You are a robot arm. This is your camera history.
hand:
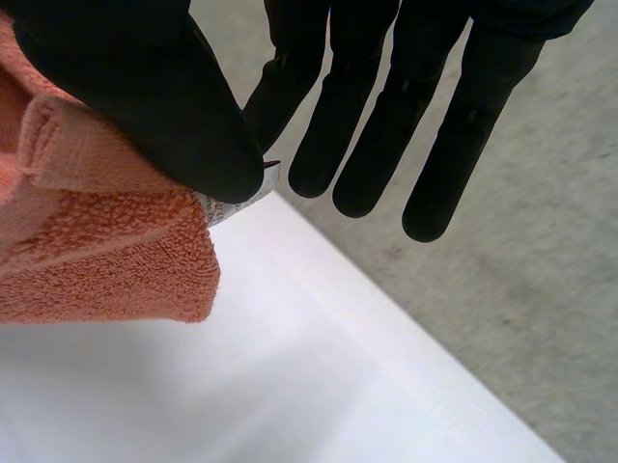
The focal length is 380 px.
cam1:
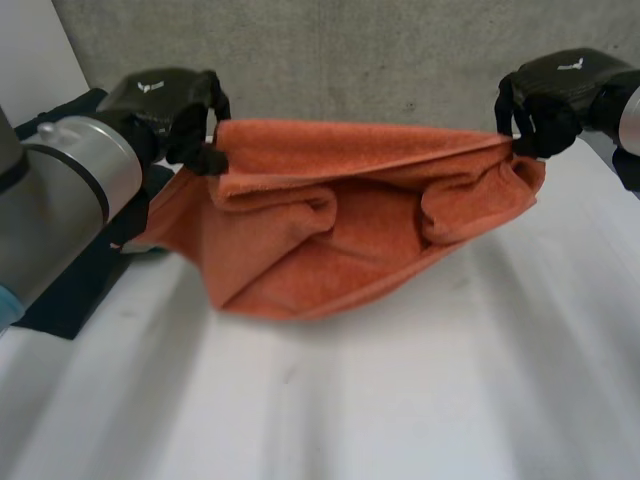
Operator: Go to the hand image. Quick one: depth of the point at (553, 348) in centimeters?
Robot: 56
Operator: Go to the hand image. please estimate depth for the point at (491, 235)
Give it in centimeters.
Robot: 58
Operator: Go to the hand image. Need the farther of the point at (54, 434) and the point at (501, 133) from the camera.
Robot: point at (501, 133)
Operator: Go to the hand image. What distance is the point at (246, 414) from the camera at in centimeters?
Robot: 36
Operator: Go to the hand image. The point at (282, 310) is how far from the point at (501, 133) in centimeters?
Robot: 40
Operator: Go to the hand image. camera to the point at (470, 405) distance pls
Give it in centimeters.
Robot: 56
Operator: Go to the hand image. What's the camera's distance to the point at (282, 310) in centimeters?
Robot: 51
